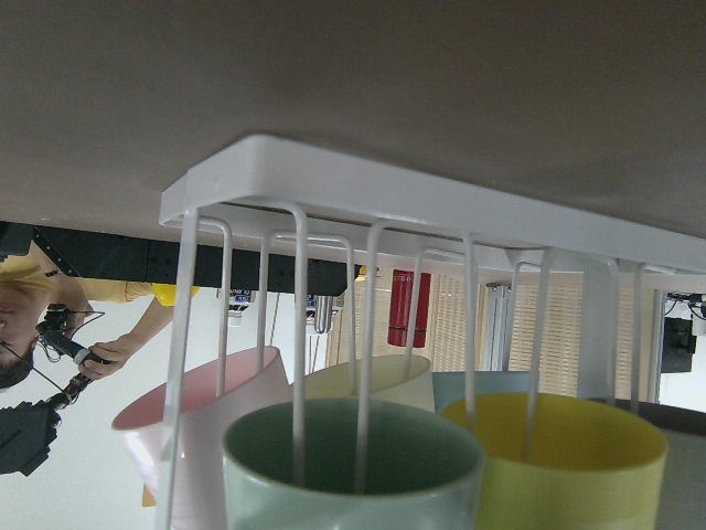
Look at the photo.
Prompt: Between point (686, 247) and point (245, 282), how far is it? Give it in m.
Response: 0.493 m

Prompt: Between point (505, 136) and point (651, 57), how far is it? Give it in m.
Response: 0.038 m

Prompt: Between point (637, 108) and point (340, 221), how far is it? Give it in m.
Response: 0.195 m

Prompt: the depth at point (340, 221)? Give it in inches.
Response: 10.7 in

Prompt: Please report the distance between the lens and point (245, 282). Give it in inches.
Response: 24.4 in

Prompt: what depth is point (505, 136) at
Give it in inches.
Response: 4.2 in

